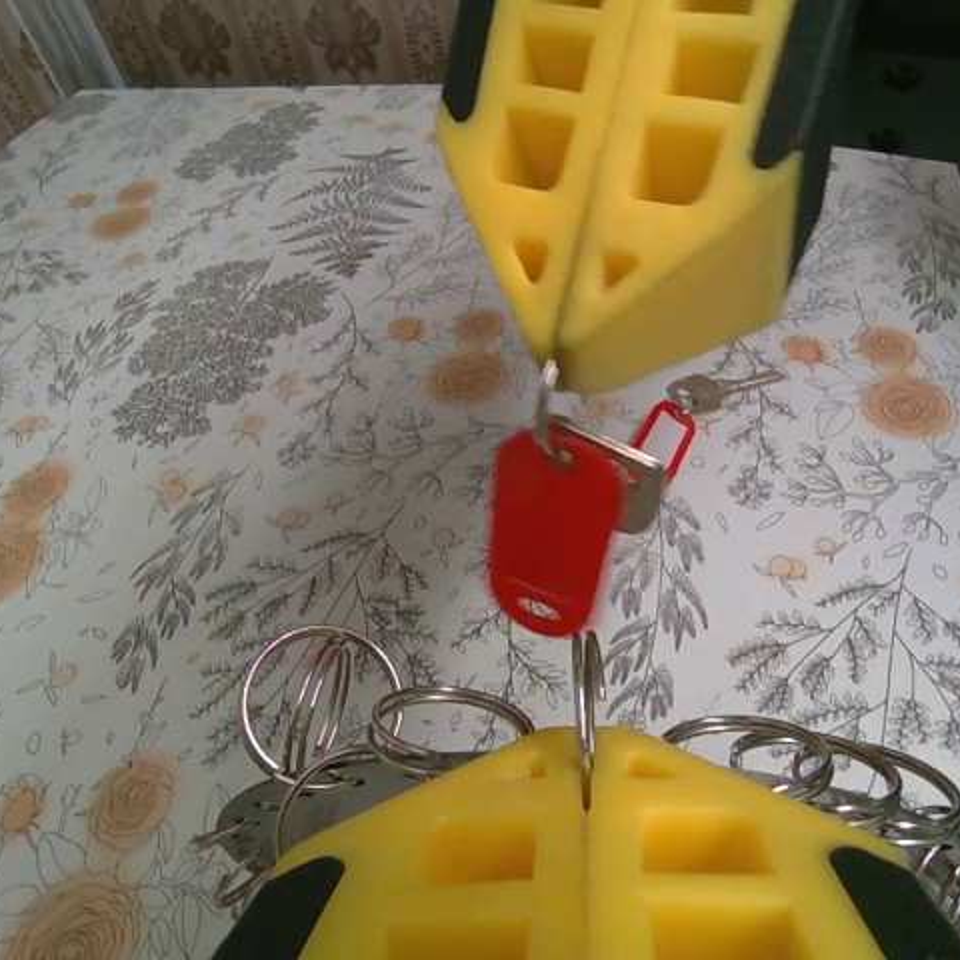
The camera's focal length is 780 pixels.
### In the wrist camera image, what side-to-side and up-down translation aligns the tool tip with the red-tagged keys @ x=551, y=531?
5mm left, 12mm up

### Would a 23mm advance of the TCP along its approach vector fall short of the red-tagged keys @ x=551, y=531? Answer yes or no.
yes

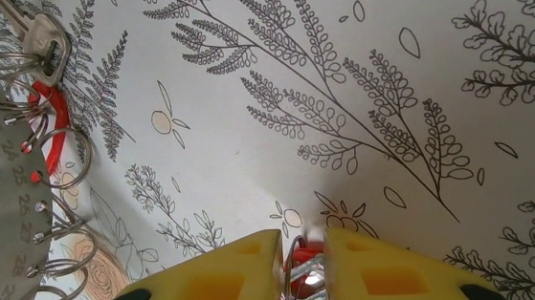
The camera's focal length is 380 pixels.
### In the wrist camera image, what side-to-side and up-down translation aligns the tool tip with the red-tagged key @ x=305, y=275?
1mm right, 18mm down

